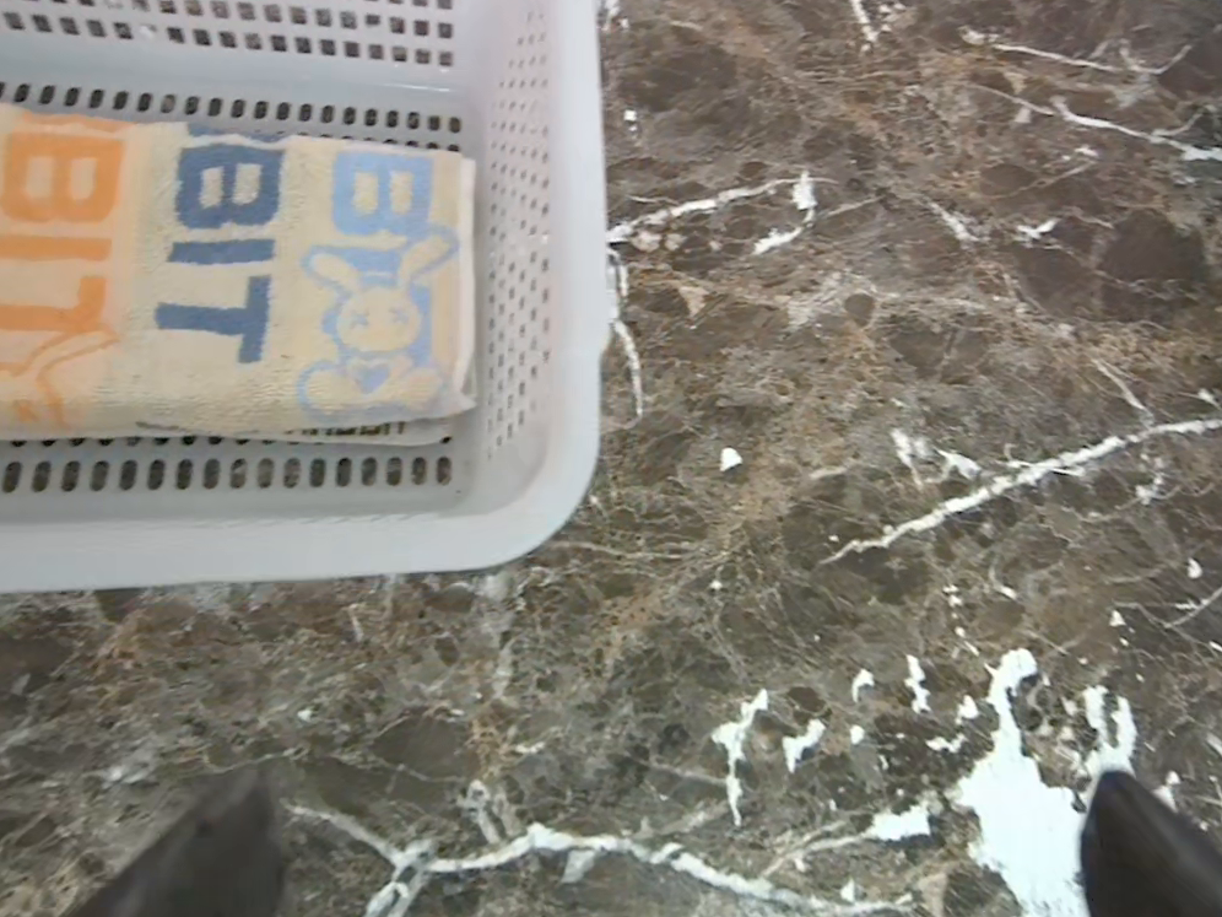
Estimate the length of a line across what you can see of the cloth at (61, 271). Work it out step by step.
Real size ≈ 12.3 cm
Edges: (61, 114), (61, 436)
Size in pixels = 436 - 114 = 322 px
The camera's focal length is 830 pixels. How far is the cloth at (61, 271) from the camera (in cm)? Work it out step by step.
Distance from the camera = focal length · real size / size in pixels = 830 · 12.3 / 322 = 31.7 cm
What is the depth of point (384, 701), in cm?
30.3
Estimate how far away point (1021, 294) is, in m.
0.431
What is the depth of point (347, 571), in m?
0.221
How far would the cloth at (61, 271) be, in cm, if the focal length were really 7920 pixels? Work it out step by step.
Distance from the camera = focal length · real size / size in pixels = 7920 · 12.3 / 322 = 302.5 cm
